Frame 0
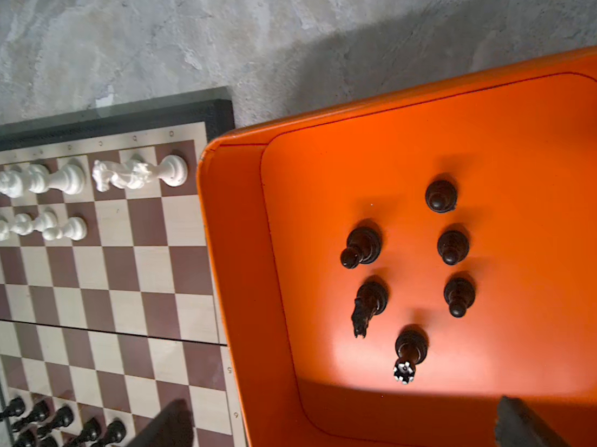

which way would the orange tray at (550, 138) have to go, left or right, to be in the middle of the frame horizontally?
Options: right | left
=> left
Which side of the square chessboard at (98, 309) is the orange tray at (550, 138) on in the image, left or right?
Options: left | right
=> right
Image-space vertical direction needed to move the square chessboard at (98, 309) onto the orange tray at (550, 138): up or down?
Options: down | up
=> up
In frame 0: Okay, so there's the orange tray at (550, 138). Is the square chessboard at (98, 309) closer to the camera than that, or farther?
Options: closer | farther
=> farther
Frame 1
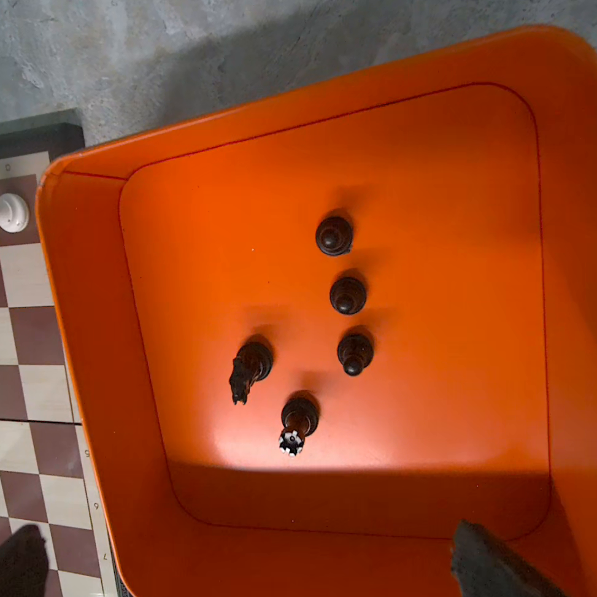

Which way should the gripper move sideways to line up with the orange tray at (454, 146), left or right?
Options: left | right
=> right
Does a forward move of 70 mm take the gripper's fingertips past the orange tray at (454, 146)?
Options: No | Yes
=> No
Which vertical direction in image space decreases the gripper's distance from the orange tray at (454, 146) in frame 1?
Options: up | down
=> up
